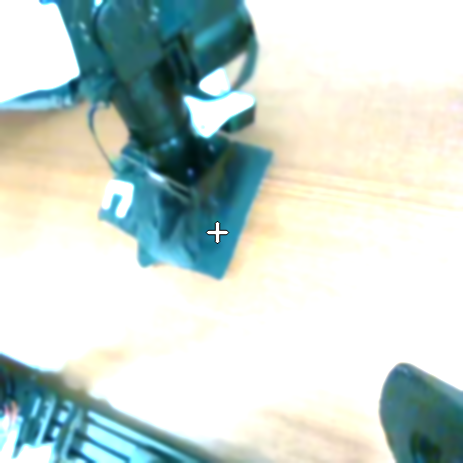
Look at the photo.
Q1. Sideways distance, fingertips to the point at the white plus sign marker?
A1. right 0.035 meters

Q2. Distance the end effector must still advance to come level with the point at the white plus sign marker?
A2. ~0.414 meters

